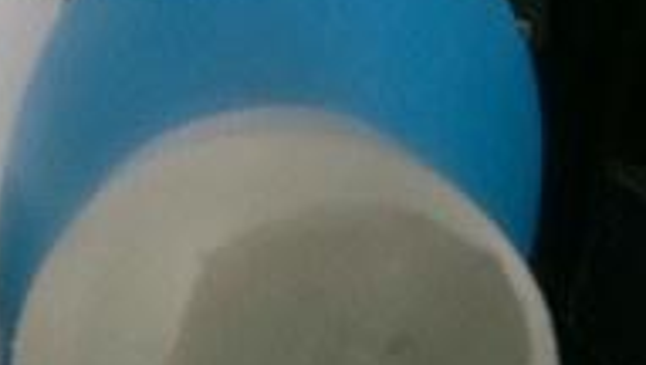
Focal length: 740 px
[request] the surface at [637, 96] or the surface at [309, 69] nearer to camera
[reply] surface at [309, 69]
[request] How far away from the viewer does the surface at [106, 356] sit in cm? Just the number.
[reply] 5.2
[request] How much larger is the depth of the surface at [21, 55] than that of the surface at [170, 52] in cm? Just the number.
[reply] 19.7
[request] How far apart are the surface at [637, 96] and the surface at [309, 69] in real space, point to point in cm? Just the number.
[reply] 35.7
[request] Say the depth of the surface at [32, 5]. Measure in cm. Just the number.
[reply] 26.9
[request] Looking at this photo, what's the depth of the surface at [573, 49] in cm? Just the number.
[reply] 40.4
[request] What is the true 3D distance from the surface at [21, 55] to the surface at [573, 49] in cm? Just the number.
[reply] 27.7
